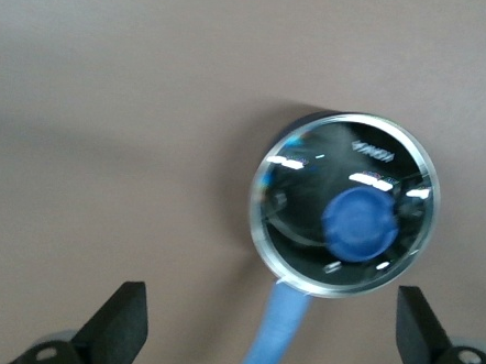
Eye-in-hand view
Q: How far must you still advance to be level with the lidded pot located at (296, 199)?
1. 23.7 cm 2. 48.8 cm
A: 1
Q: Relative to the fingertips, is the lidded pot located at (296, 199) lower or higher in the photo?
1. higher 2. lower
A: 1
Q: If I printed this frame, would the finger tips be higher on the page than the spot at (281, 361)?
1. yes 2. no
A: 1
